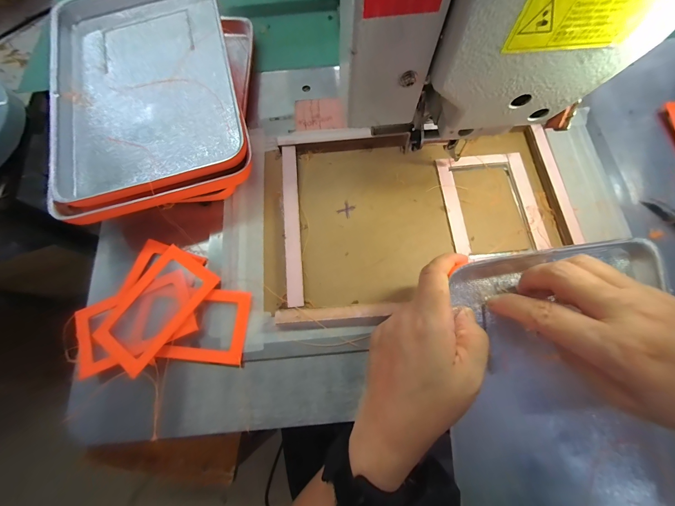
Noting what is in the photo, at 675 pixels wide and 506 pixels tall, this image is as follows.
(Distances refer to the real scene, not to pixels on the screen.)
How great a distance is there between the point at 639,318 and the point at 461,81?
165mm

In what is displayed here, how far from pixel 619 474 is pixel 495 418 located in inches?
3.75

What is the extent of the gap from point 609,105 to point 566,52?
281mm

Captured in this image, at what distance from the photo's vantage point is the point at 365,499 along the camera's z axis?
0.639 ft

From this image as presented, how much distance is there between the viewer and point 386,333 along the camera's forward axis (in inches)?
8.64

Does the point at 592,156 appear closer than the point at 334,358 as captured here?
No

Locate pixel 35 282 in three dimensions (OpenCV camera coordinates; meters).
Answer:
(-0.894, 0.088, 0.849)

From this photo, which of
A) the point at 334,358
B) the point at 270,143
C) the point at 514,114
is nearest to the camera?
the point at 514,114

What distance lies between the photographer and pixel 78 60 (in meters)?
0.31

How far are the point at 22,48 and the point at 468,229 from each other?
708mm

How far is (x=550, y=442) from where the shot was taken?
276 mm

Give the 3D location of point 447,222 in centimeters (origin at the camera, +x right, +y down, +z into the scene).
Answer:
(11.2, -3.1, 29.2)

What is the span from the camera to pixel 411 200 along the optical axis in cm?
30.1

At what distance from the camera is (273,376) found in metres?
0.25

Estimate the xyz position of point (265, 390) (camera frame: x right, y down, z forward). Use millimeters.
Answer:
(-62, 118, 246)

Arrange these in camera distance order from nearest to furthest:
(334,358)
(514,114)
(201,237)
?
(514,114), (334,358), (201,237)

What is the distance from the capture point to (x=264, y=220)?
295mm

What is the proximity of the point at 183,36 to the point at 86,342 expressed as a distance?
0.33 m

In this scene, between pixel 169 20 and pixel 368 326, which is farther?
pixel 169 20

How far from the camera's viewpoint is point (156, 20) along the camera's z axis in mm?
326

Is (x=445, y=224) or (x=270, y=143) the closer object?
(x=445, y=224)

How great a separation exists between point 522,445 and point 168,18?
59.4 cm

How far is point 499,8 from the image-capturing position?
0.12 meters
